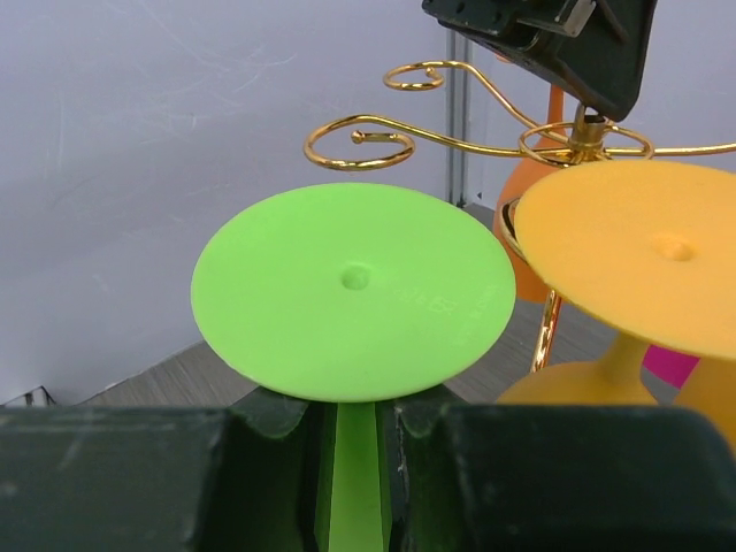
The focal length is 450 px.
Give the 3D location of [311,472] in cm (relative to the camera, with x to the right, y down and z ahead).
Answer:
(-0.8, 3.2, 7.5)

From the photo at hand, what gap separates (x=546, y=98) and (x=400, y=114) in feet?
0.713

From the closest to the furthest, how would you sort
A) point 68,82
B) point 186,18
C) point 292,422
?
point 292,422, point 68,82, point 186,18

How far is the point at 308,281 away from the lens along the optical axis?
4.13 inches

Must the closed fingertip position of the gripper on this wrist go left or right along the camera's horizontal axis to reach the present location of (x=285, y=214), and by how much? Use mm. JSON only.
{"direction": "left", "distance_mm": 18}

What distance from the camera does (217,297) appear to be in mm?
100

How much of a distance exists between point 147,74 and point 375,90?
0.315 metres

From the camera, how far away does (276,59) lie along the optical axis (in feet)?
1.839

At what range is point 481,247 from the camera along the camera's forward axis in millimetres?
113

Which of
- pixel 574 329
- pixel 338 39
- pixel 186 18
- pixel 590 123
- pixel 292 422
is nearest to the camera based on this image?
pixel 292 422

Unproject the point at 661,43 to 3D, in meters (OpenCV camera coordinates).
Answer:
(0.348, -0.276, 0.518)

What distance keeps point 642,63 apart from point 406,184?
613mm

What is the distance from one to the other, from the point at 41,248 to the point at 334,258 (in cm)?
52.3

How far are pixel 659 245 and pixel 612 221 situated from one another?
0.013 m

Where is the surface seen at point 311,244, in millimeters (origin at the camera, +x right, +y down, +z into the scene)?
(-13, -9, 114)

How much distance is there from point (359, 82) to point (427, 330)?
623 mm

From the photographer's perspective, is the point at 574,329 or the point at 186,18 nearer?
the point at 186,18

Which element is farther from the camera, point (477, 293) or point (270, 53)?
point (270, 53)

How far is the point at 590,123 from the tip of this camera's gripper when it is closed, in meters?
0.150

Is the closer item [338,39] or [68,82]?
[68,82]

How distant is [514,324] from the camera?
1.862 feet

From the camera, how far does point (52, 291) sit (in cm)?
52.4

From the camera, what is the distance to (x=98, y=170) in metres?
0.498

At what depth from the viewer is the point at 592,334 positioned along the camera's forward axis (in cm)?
54.1

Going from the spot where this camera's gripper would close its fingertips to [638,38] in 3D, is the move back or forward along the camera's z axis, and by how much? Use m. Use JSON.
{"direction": "forward", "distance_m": 0.028}

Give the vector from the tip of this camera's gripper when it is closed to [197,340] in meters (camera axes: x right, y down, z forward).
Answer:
(-0.241, 0.071, 0.516)

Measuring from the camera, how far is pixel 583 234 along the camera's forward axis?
0.111 m
